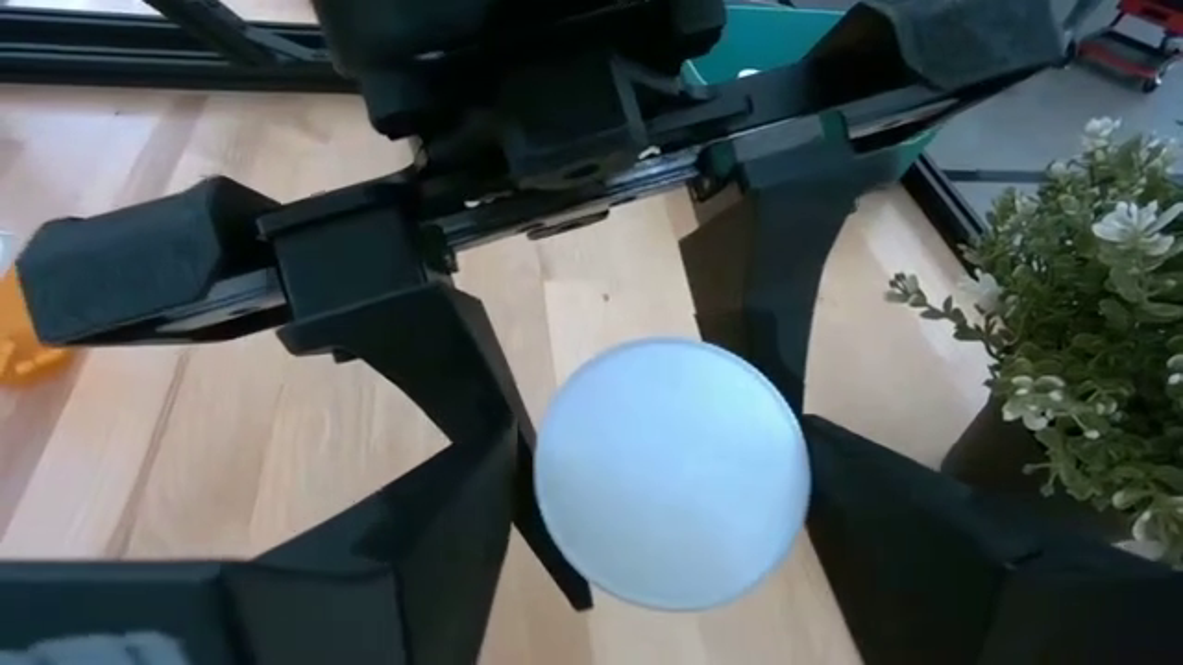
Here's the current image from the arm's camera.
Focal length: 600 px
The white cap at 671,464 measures 4.5 cm across.
